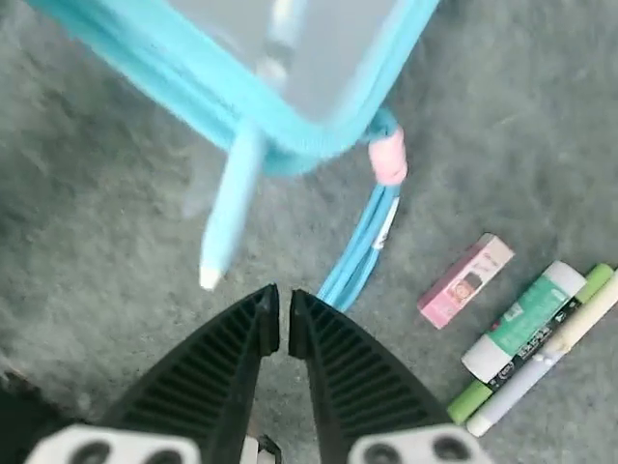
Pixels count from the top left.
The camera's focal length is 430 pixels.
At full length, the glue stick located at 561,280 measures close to 8.1 cm.
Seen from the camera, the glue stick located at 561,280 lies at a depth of 24.4 cm.
